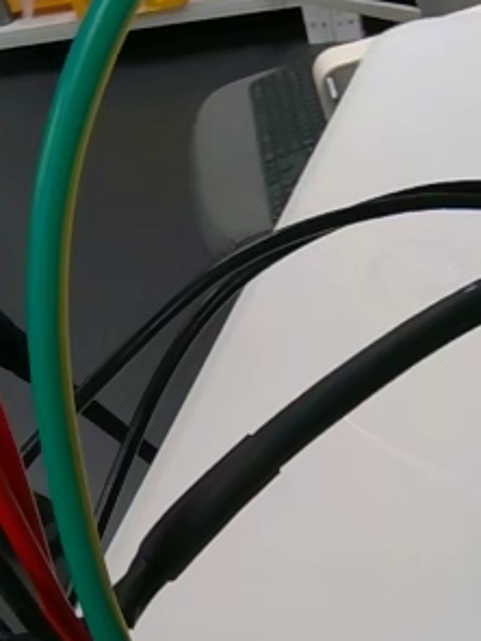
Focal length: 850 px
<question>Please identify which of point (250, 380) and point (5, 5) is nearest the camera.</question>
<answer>point (250, 380)</answer>
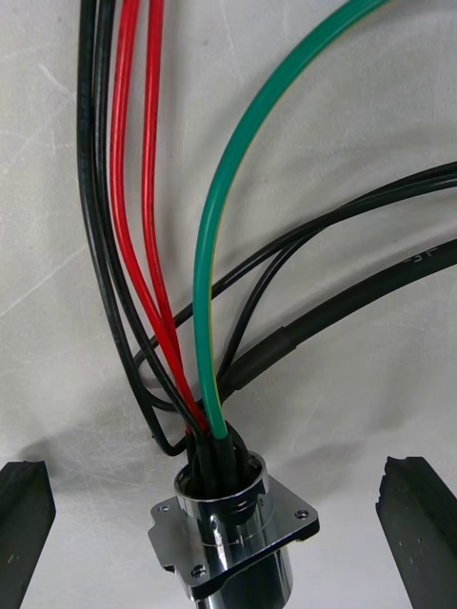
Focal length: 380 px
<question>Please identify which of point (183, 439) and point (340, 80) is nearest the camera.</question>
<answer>point (340, 80)</answer>
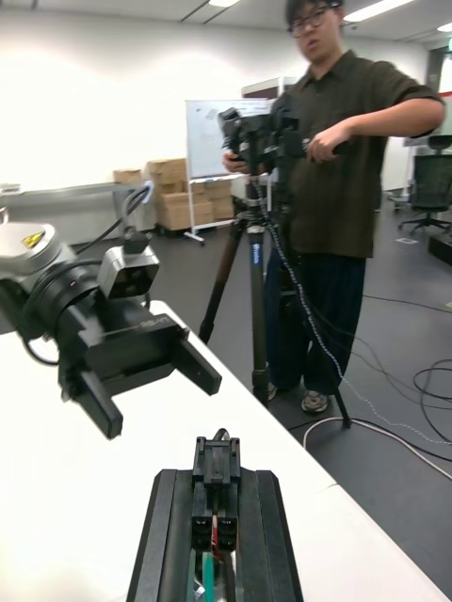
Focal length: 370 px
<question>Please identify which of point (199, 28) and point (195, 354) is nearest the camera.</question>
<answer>point (195, 354)</answer>
